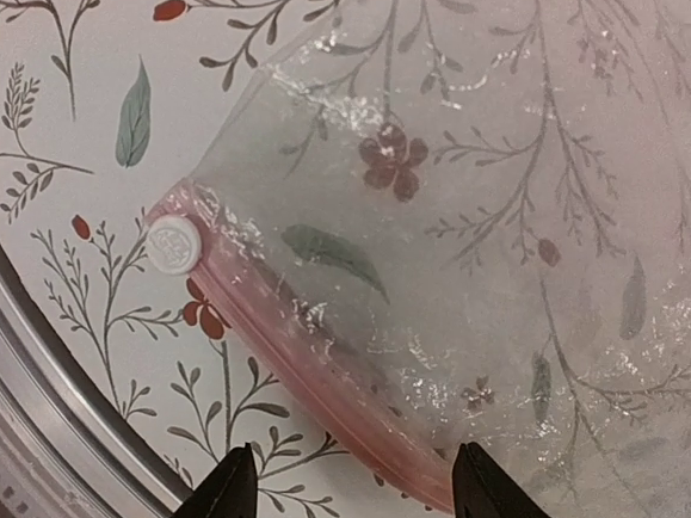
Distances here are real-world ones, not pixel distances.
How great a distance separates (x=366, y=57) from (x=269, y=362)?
0.281ft

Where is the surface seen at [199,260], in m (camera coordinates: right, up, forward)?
(-0.040, -0.001, 0.106)

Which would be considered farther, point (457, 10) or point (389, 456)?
point (389, 456)

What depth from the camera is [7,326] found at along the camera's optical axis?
4.60 inches

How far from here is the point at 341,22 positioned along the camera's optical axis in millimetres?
93

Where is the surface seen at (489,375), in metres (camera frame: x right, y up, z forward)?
(0.041, -0.033, 0.108)

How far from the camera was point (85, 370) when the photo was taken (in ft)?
0.383

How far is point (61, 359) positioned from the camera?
117mm

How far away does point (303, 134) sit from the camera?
9.9cm

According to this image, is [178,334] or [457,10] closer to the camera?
[457,10]

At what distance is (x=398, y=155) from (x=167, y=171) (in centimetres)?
6.2

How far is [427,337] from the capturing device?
10.7 cm

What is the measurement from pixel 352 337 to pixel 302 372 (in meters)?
0.018

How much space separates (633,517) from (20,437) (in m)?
0.264

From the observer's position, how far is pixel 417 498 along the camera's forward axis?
11.6cm

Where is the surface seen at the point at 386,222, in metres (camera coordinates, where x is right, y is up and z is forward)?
(0.010, 0.009, 0.102)

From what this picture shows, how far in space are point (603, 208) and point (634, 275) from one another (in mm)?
24

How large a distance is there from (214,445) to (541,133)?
0.135 metres

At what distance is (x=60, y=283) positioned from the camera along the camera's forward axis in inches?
4.39

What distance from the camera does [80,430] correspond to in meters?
0.122
